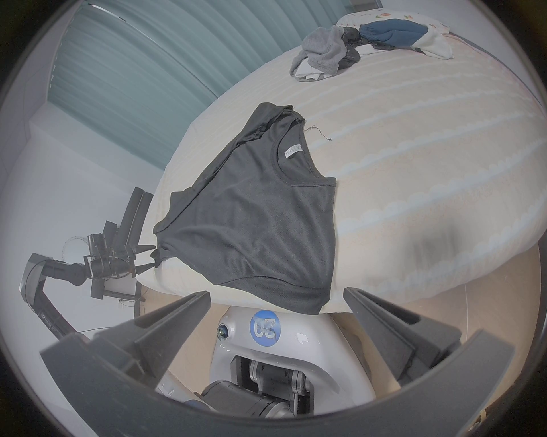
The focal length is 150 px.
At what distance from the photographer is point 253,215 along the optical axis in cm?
23.4

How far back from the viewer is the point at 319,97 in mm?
268

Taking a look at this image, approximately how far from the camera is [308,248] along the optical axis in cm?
16.7

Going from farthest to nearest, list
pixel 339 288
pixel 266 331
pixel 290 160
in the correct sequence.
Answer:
pixel 266 331 → pixel 290 160 → pixel 339 288

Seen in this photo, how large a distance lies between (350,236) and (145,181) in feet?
9.245

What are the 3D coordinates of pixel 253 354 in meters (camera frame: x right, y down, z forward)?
(-0.051, 0.361, 0.307)

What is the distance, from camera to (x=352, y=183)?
0.564 feet

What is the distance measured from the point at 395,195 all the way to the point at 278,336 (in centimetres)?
36.8

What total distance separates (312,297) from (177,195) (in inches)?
21.33

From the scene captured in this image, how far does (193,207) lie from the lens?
377mm

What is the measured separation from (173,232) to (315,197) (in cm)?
41.5

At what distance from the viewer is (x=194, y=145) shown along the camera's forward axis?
668 mm

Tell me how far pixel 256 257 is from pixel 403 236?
0.178 meters

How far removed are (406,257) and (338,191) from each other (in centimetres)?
11.1

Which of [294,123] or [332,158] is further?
[294,123]

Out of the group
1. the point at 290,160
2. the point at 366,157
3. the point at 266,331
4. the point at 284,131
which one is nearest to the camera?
the point at 366,157

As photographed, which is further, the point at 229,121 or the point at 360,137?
the point at 229,121

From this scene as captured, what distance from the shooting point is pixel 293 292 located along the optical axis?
155 millimetres

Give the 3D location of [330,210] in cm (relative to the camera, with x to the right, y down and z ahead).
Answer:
(7.0, -1.1, 17.4)

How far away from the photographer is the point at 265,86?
1.583 feet

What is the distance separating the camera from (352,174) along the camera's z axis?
0.576 ft

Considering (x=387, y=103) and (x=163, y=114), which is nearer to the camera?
(x=387, y=103)

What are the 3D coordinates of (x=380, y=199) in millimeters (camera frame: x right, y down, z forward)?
(124, -22, 146)
